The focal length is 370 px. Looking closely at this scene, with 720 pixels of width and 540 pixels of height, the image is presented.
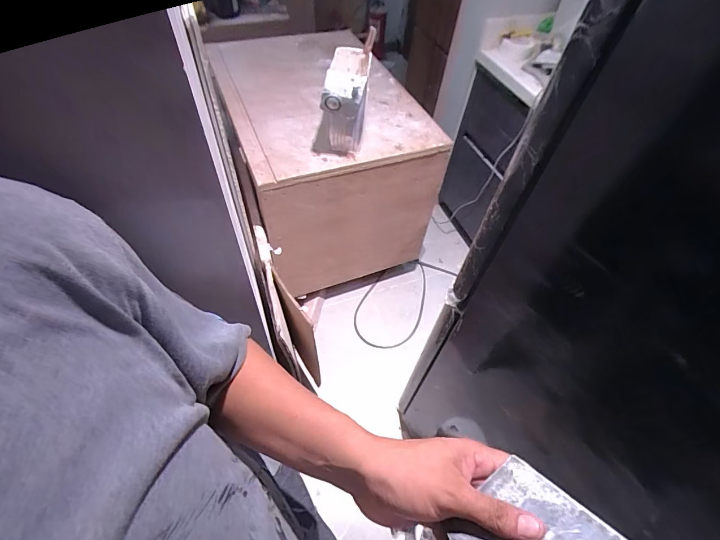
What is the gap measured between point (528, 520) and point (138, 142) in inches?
16.42

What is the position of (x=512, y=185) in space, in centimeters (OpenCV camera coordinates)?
(22.0, -12.2, 53.5)

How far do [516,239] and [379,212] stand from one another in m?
0.78

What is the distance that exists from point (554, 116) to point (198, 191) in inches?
16.55

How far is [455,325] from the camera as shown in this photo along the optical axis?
0.80m

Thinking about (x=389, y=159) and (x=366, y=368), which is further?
(x=366, y=368)

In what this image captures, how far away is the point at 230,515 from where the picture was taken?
24.4cm

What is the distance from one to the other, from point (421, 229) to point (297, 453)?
1290 mm

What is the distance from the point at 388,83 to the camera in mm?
1482

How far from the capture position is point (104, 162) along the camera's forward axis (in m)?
0.32

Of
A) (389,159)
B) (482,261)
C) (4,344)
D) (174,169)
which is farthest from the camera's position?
(389,159)

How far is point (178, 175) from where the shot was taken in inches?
13.49

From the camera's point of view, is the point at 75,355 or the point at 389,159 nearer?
the point at 75,355

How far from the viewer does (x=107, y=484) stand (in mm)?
177

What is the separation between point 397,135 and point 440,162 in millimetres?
190

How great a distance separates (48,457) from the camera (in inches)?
6.37

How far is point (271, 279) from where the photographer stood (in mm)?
1109

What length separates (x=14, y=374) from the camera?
163 millimetres

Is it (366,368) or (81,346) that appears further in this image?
(366,368)

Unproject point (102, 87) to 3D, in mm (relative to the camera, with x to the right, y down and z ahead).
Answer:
(-189, -134, 274)

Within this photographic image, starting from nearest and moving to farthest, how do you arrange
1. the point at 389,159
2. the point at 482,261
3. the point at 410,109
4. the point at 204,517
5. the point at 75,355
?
the point at 75,355 < the point at 204,517 < the point at 482,261 < the point at 389,159 < the point at 410,109

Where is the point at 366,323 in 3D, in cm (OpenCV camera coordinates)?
(3.0, 24.5, 170.4)
